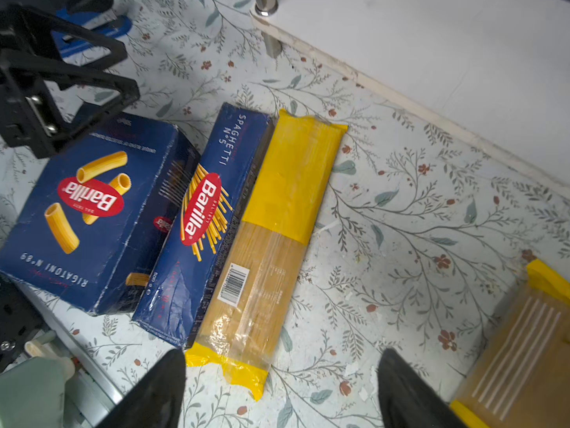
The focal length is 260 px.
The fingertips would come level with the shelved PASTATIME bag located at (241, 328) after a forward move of 0.132 m.
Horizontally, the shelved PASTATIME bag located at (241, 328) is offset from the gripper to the left.
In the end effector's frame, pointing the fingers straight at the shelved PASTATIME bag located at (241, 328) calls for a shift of 0.039 m left and 0.136 m down.
